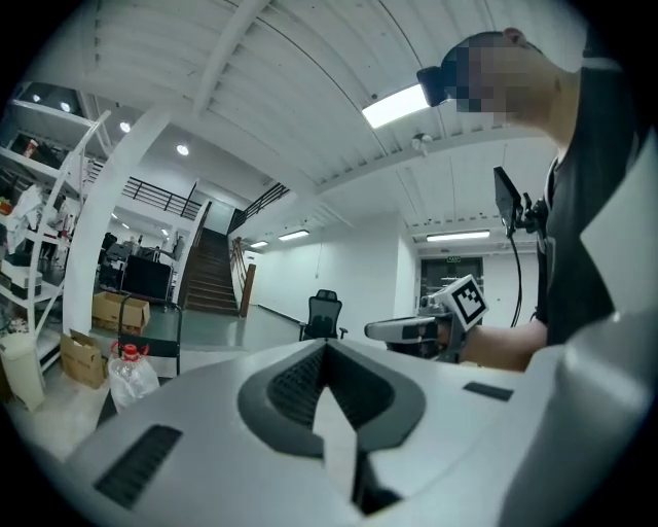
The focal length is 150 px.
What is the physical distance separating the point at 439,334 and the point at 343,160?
7.356 ft

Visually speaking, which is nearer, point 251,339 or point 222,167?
point 251,339

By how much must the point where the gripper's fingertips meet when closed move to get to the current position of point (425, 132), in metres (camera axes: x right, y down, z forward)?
(1.044, -1.467, 1.086)

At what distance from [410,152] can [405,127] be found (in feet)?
0.984

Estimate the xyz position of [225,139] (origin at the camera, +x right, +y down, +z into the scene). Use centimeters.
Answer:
(-124.8, -154.1, 140.4)

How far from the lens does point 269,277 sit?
5.283 m

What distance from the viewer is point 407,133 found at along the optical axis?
4.174ft

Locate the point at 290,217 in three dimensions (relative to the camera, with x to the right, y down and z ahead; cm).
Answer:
(-86.2, -110.1, 353.9)

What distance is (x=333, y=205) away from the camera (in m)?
2.759

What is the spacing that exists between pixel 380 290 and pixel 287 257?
319.2cm

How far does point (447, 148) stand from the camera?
3.747 feet

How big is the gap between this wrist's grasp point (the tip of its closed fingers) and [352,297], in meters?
2.970

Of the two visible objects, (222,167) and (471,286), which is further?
(222,167)

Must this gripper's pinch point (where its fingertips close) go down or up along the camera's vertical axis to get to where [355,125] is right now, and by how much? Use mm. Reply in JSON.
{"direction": "up", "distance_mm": 1551}

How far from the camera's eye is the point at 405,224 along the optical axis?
3155mm

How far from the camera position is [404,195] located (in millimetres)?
2298

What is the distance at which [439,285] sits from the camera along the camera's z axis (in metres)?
4.078

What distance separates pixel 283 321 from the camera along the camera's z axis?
373.2 centimetres

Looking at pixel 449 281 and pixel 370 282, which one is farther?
pixel 449 281

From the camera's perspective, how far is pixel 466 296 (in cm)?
18.4

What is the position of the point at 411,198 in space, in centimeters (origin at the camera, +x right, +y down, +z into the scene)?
(143.5, -111.8, 232.0)

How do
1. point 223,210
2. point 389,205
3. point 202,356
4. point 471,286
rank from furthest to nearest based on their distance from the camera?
point 223,210 → point 389,205 → point 202,356 → point 471,286

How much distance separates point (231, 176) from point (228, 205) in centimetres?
208.3

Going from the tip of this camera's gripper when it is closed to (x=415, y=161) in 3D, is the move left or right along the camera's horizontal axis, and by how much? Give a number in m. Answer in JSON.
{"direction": "right", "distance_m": 0.994}

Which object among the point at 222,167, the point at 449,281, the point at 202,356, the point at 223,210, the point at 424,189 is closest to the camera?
the point at 202,356

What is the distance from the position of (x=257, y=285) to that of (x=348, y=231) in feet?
13.603

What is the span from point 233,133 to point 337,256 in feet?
9.525
